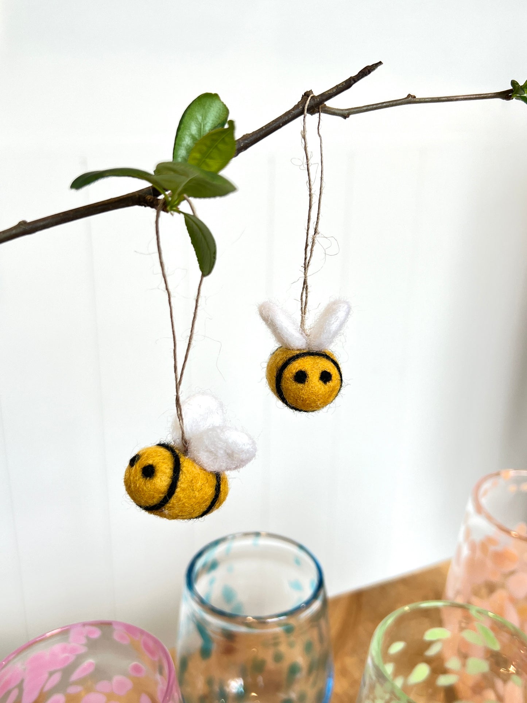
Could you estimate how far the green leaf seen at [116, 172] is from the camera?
0.349 m or so.
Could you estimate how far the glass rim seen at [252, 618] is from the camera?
0.462 m or so.
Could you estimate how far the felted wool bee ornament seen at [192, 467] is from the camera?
0.412 m or so.
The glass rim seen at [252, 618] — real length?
Around 0.070 m long.
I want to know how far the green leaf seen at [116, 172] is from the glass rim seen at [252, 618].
Roughly 0.233 m.
